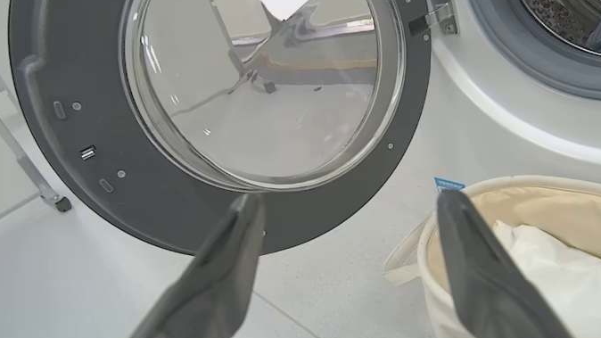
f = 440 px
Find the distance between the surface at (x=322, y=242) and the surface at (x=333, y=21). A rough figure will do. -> 0.60 m
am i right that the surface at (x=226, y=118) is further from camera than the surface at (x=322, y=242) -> no
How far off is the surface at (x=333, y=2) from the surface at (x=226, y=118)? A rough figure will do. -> 0.18 m
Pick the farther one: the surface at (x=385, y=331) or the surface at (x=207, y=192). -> the surface at (x=385, y=331)
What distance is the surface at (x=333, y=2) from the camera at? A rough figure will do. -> 0.51 m
